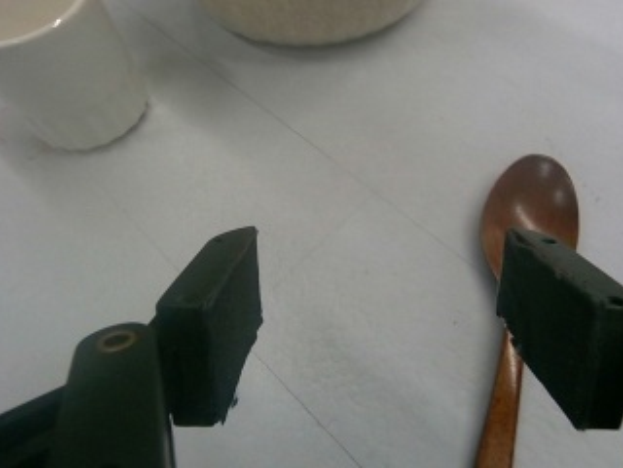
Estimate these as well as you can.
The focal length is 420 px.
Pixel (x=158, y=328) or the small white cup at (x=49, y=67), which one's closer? Closer: pixel (x=158, y=328)
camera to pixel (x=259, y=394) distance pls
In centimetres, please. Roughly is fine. Roughly 17 centimeters from the viewpoint.
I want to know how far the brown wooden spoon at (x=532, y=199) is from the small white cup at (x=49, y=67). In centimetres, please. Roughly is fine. Around 21 centimeters.
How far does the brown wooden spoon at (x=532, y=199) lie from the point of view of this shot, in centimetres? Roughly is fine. The camera is 18 centimeters from the brown wooden spoon at (x=532, y=199).
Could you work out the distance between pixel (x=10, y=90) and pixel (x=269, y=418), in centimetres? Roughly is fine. The distance is about 18 centimeters.
